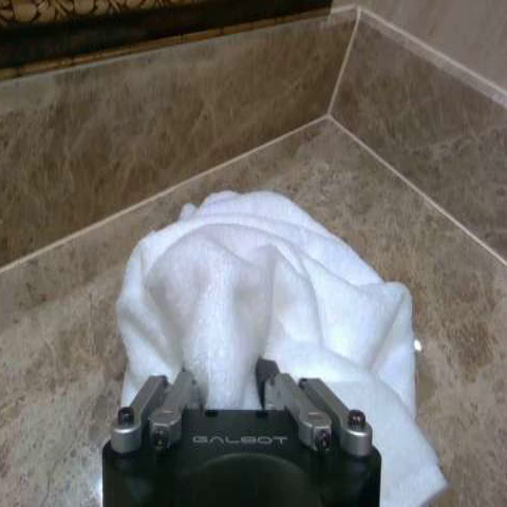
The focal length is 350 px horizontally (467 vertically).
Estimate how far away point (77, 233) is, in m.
0.334
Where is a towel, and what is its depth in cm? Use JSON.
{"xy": [245, 280], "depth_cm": 19.5}
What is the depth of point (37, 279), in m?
0.302
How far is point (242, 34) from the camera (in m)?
0.350
